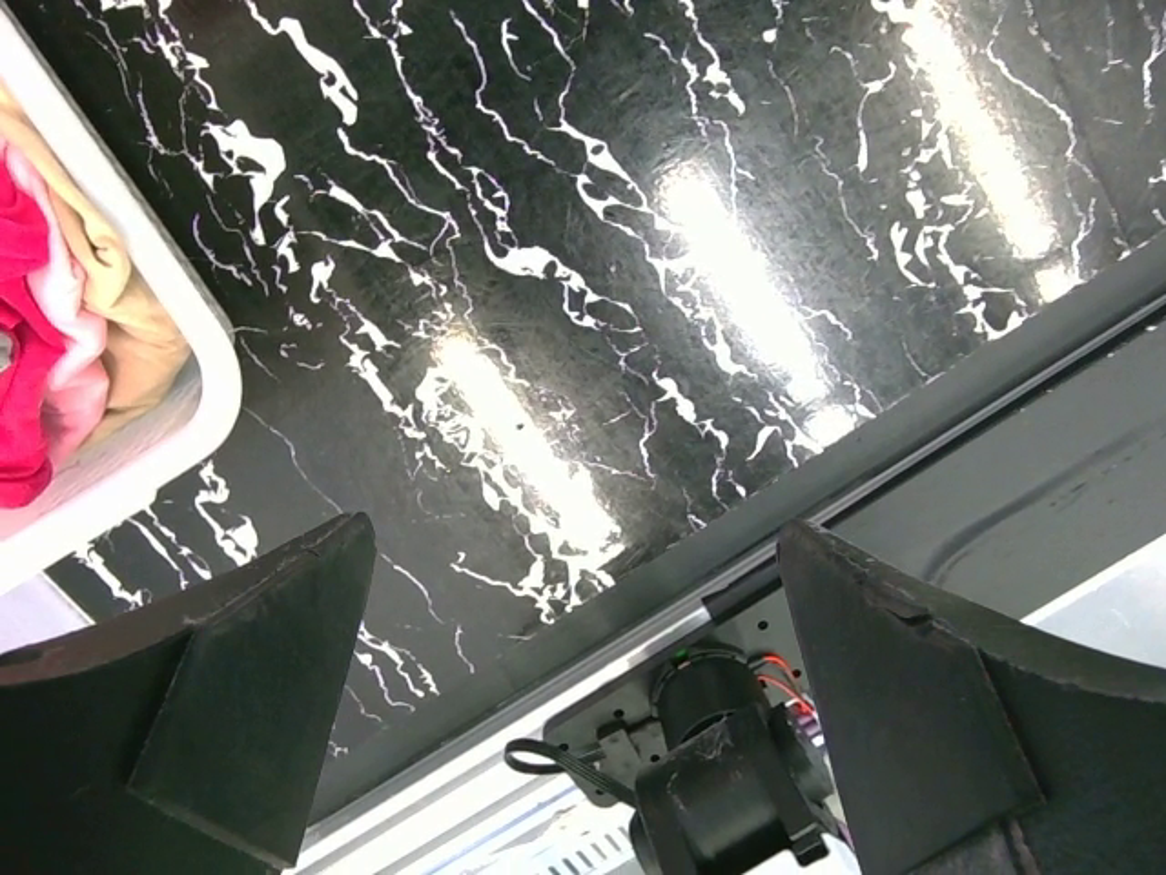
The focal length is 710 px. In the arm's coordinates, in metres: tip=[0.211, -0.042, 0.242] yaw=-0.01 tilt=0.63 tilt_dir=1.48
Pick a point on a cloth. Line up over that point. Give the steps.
Cloth: pixel (148, 350)
Going straight down, the gripper lands at: (557, 376)
Offset right in the picture ≈ -0.178 m
Offset up in the picture ≈ 0.019 m
Picture right, in the arm's axes = (cos(yaw), sin(yaw)) = (cos(-0.01), sin(-0.01)) = (1.000, -0.010)
Picture up, in the arm's axes = (-sin(yaw), cos(yaw)) = (0.010, 1.000)
Move = offset right · picture right + offset up · picture up = -0.178 · (1.000, -0.010) + 0.019 · (0.010, 1.000) = (-0.178, 0.021) m
Target = tip + move = (0.211, -0.042) + (-0.178, 0.021) = (0.033, -0.021) m
Length of the move = √((-0.178)² + 0.021²) = 0.179 m
Lined up already (within 0.02 m)? 0.179 ≥ 0.02, so no
